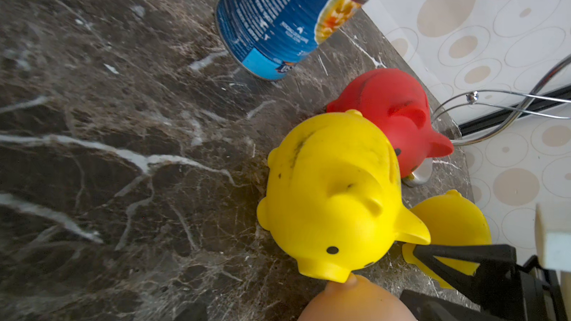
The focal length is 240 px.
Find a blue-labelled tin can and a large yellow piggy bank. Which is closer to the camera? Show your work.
Blue-labelled tin can: pixel (280, 10), depth ≈ 17.1 cm
Large yellow piggy bank: pixel (335, 215), depth ≈ 13.6 cm
Comparison: 13.6 < 17.1
Closer to the camera: large yellow piggy bank
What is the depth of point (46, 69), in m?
0.128
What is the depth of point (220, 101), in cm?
19.7
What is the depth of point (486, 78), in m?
0.642
